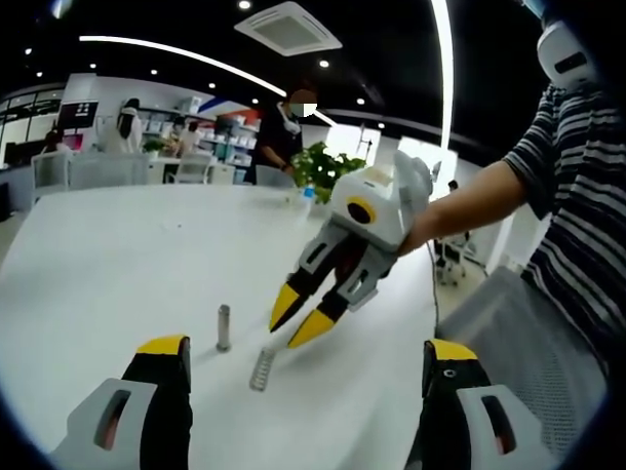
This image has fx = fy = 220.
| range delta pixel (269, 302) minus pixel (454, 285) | -2.39 m |
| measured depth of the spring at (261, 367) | 0.19 m |
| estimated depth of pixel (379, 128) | 4.85 m |
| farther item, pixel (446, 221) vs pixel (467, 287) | Pixel (467, 287) |
